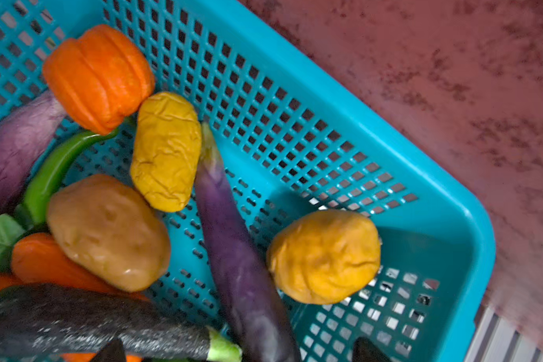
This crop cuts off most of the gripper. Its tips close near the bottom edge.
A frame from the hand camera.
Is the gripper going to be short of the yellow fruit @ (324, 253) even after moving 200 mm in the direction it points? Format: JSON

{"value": false}

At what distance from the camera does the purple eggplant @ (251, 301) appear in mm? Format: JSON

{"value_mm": 188}

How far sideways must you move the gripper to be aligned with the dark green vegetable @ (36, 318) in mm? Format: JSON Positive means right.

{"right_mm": -110}

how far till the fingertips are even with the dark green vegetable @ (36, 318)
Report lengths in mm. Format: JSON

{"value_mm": 45}

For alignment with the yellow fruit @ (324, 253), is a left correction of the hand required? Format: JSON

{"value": false}

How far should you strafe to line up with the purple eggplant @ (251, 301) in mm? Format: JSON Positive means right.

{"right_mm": 13}

